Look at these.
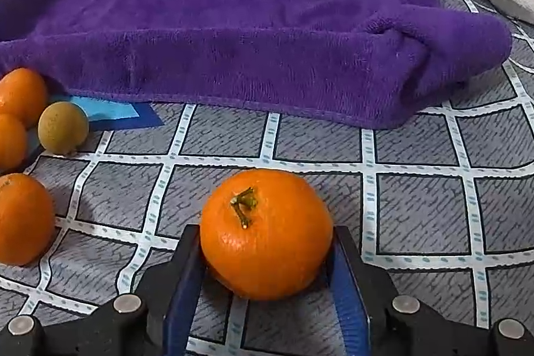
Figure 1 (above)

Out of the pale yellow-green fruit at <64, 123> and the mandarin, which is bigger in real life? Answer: mandarin
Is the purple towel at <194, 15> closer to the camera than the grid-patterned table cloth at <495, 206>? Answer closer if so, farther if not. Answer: farther
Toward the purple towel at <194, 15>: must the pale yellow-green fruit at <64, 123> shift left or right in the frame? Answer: right
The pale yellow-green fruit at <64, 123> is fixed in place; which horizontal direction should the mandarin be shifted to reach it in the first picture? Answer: left
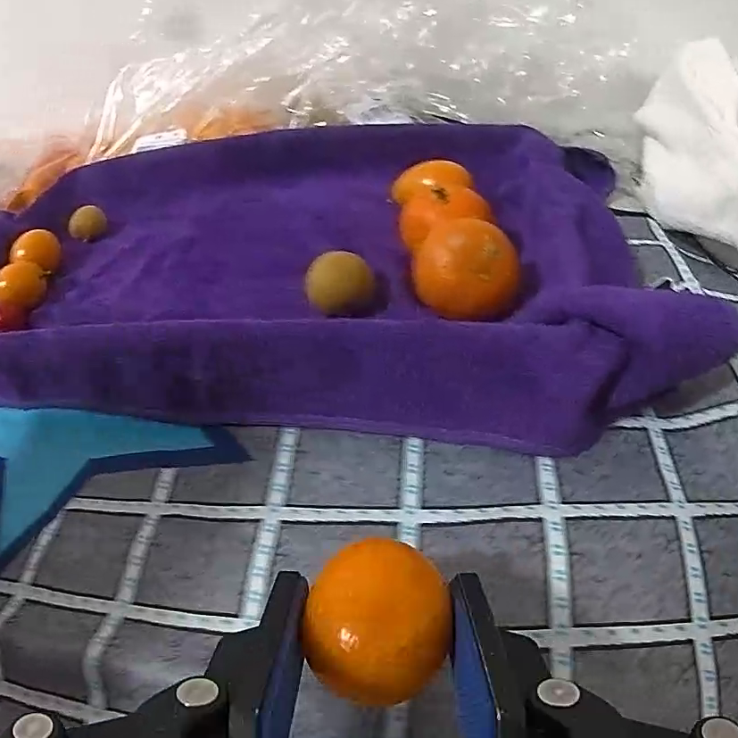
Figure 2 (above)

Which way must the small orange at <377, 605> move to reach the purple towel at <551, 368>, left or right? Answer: right
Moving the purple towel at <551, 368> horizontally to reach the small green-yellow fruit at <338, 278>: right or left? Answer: left
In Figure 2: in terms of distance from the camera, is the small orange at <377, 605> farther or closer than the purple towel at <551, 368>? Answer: closer
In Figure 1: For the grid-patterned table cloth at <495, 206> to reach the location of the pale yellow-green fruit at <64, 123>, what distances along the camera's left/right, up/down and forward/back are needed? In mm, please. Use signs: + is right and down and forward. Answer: -191, -35, 37
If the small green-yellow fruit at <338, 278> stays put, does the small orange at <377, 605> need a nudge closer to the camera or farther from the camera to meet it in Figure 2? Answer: farther
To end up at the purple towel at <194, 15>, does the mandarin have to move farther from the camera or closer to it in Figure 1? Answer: farther
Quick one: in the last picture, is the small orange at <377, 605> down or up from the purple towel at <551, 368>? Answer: down
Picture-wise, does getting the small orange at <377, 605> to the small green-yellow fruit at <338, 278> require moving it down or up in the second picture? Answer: up
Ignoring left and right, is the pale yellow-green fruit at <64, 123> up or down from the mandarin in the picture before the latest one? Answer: up
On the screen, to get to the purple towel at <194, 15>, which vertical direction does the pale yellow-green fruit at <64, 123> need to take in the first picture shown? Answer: up
